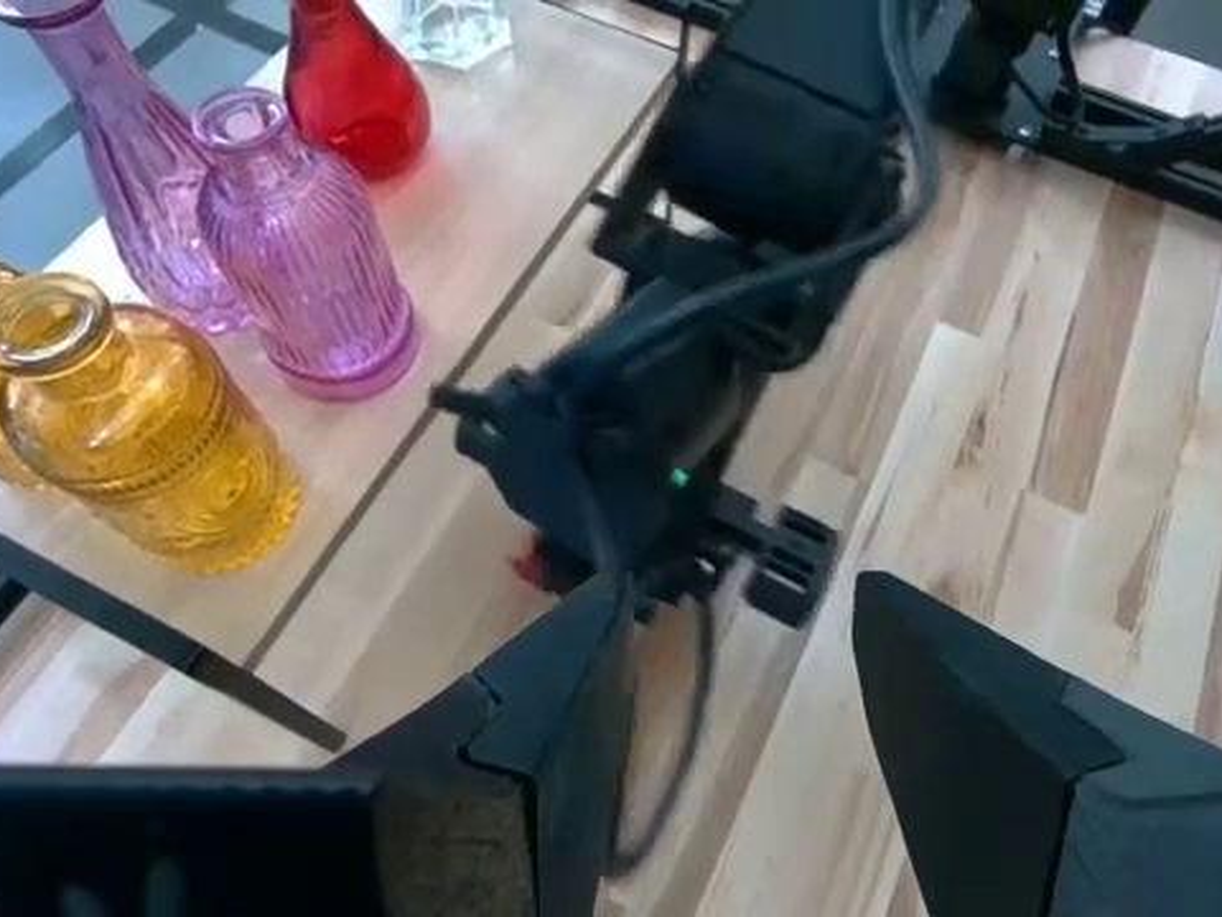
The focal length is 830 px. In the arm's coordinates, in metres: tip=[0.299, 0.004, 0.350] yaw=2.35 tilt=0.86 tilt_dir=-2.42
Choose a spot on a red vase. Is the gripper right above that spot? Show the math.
Red vase: pixel (360, 110)
Spot straight below the gripper: (656, 844)
Error right in the image ≈ -0.154 m
Error up in the image ≈ 0.301 m
Image right, in the arm's axes = (cos(yaw), sin(yaw)) = (cos(2.35), sin(2.35)) = (-0.703, 0.711)
Image up, in the arm's axes = (-sin(yaw), cos(yaw)) = (-0.711, -0.703)
Move = error right × image right + error up × image up = -0.154 × (-0.703, 0.711) + 0.301 × (-0.711, -0.703) = (-0.106, -0.321) m
New position = tip + move = (0.299, 0.004) + (-0.106, -0.321) = (0.193, -0.317) m
Length of the move = √((-0.106)² + (-0.321)²) = 0.338 m
Lined up (within 0.02 m)? 0.338 ≥ 0.02, so no
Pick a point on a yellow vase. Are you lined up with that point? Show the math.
Yellow vase: pixel (128, 419)
Spot straight below the gripper: (656, 844)
Error right in the image ≈ -0.167 m
Error up in the image ≈ 0.094 m
Image right, in the arm's axes = (cos(yaw), sin(yaw)) = (cos(2.35), sin(2.35)) = (-0.703, 0.711)
Image up, in the arm's axes = (-sin(yaw), cos(yaw)) = (-0.711, -0.703)
Move = error right × image right + error up × image up = -0.167 × (-0.703, 0.711) + 0.094 × (-0.711, -0.703) = (0.051, -0.185) m
New position = tip + move = (0.299, 0.004) + (0.051, -0.185) = (0.350, -0.181) m
Length of the move = √(0.051² + (-0.185)²) = 0.192 m
Lined up (within 0.02 m)? 0.192 ≥ 0.02, so no
